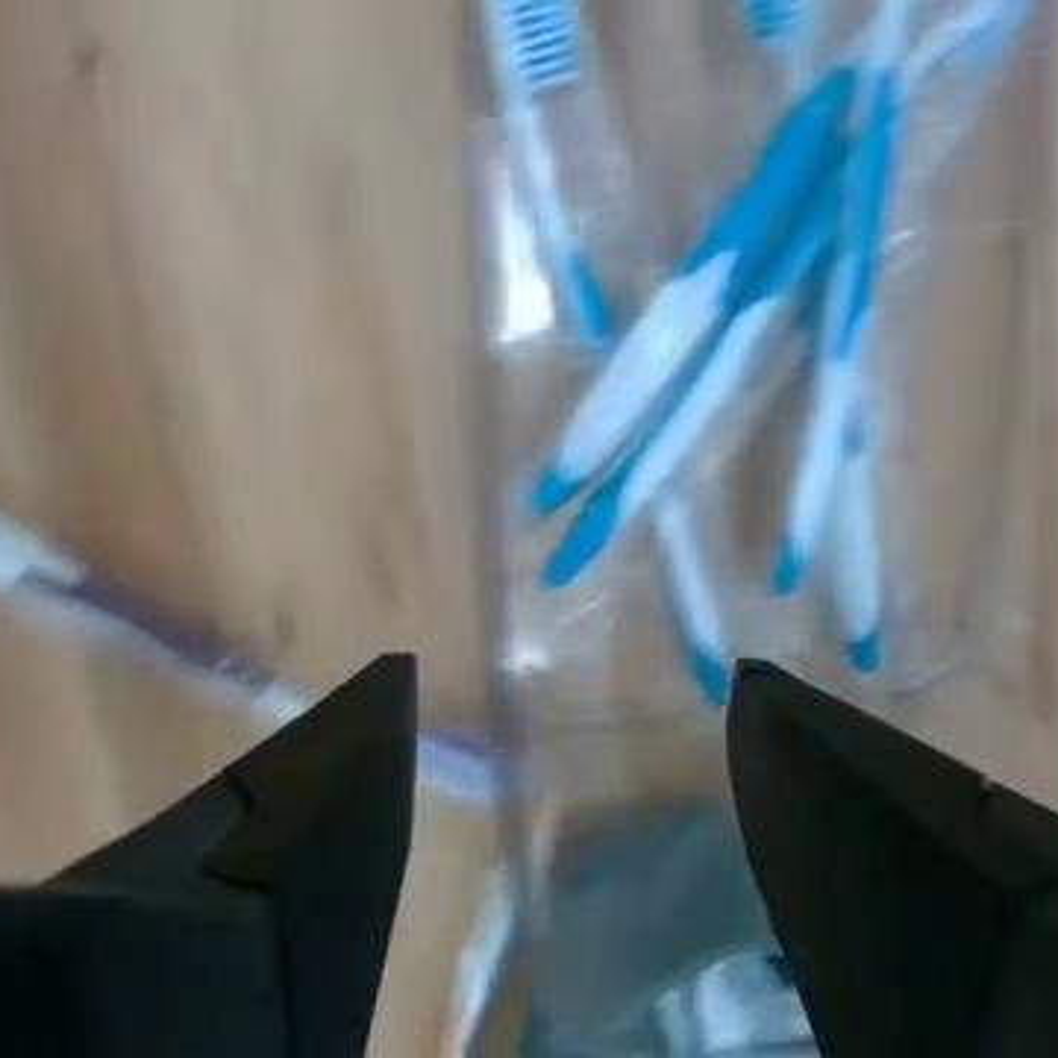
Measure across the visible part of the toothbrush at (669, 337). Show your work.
Physical span ≈ 12.4 cm
Edges: (541, 512), (852, 91)
Span in pixels = √((852 − 541)² + (512 − 91)²) = 523 px
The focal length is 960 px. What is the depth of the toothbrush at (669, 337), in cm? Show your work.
Distance = focal length × physical span ÷ span in pixels = 960 × 12.4 ÷ 523 = 22.8 cm
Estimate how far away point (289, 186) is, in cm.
21.2
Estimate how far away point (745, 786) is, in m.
0.099
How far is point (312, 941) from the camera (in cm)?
6.6
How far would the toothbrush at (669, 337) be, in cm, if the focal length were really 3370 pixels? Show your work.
Distance = focal length × physical span ÷ span in pixels = 3370 × 12.4 ÷ 523 = 79.9 cm
